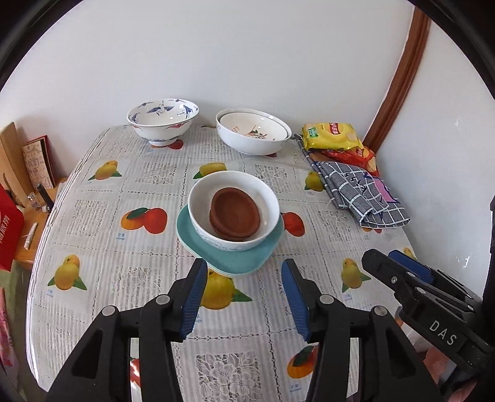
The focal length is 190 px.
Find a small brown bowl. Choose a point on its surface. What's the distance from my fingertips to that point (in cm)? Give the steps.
Where the fingertips would meet: at (244, 264), depth ≈ 13.1 cm
Small brown bowl: at (234, 214), depth ≈ 25.5 cm
Ahead = object depth − fingertip depth = 25.5 − 13.1 = 12.4 cm
Right of the fingertips ≈ -1.3 cm
Down from the fingertips ≈ -3.6 cm
Straight-line distance = √(ahead² + right² + down²) = √(12.4² + (-1.3)² + (-3.6)²) = 13.0 cm
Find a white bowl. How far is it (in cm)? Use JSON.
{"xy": [160, 120], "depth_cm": 44.2}
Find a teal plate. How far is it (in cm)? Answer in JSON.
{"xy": [227, 263], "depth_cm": 23.7}
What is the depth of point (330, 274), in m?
0.296
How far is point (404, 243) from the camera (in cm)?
38.9
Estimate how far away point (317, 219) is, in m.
0.367
